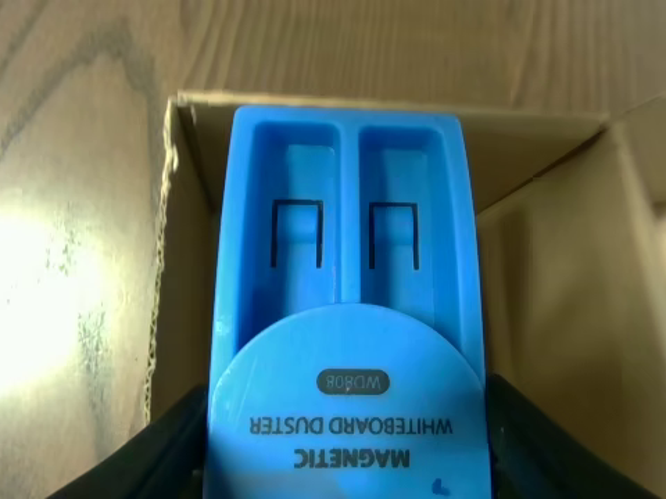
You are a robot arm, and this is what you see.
Prompt: Can you estimate how far the spot at pixel <480, 149> is from the spot at pixel <307, 230> (centimeters)?
Response: 8 centimeters.

Prompt: What distance is the spot at pixel <199, 69> from the camera at (centimeters)?
Response: 23 centimeters.

Prompt: I'd like to know how much farther the spot at pixel <480, 149> is than the spot at pixel <307, 230> from where the camera is. Measure in centimeters.
Response: 5 centimeters.

Prompt: Which one is closer to the lens, the spot at pixel <453, 68> or the spot at pixel <464, 441>, in this image?
Response: The spot at pixel <464, 441>.

Prompt: How do the spot at pixel <50, 374> and the spot at pixel <458, 362> compare, which is closer to the camera?
Response: The spot at pixel <458, 362>.

Prompt: What is the direct line distance between the spot at pixel <453, 68> and the spot at pixel <199, 69> (centimeters)?
Response: 14 centimeters.

